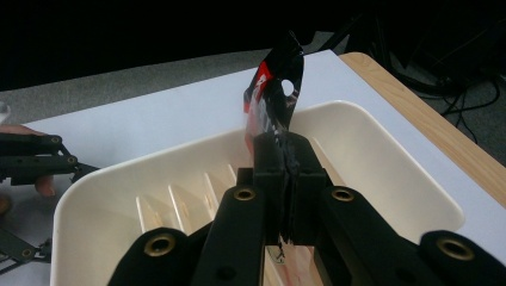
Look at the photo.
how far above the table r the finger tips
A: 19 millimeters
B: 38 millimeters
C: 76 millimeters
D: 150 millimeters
D: 150 millimeters
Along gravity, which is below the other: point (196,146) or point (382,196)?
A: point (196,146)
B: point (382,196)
B: point (382,196)
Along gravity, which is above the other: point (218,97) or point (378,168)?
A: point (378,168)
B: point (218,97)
A: point (378,168)
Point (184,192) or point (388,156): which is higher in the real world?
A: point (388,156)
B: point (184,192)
A: point (388,156)
